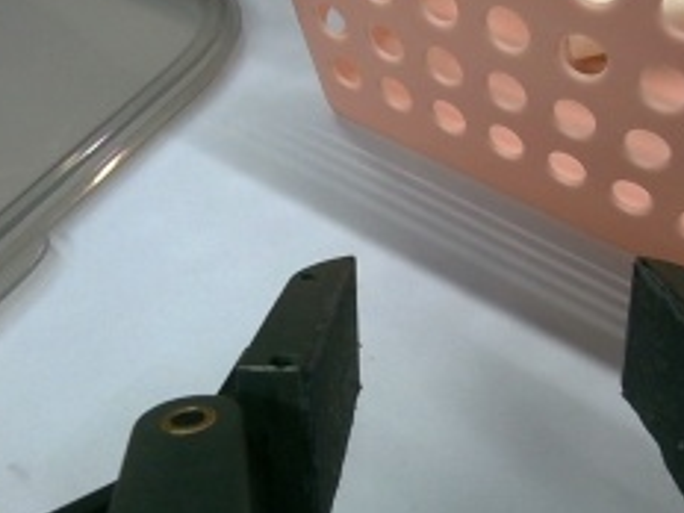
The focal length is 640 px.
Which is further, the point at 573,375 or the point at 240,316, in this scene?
the point at 240,316

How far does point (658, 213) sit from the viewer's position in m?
0.122

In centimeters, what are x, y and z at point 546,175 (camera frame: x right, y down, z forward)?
(4.5, -1.8, 13.7)

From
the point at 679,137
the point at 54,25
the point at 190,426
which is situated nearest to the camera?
the point at 190,426

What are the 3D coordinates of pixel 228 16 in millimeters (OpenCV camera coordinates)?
(-34, -75, 208)

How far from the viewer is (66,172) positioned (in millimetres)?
187

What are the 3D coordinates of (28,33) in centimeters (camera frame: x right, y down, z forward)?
(-9.9, -7.1, 22.3)

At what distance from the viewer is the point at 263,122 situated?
186 millimetres

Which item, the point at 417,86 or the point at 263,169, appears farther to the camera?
the point at 263,169

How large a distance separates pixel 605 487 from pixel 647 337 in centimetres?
4.6

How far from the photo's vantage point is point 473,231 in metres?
0.154

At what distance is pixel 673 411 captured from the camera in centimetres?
7.9

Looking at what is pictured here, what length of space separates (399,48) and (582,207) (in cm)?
5.4

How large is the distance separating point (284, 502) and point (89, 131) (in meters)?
0.149

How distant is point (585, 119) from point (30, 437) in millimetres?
133

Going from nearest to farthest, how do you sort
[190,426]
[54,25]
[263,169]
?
[190,426] < [263,169] < [54,25]

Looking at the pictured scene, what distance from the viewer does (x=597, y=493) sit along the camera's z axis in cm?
11.7

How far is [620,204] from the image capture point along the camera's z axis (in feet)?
0.422

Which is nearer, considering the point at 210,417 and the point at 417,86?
the point at 210,417

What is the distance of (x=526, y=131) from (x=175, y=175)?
0.096 metres

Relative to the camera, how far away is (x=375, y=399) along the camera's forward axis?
0.447ft

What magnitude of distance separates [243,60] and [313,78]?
0.024 meters

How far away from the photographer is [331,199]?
167 millimetres
